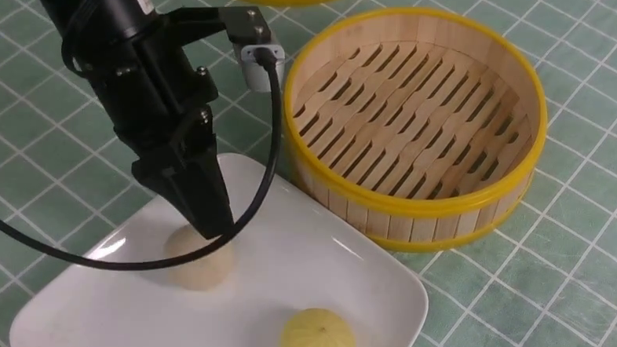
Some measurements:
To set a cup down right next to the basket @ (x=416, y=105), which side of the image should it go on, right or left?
right
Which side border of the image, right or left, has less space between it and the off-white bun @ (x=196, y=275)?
left
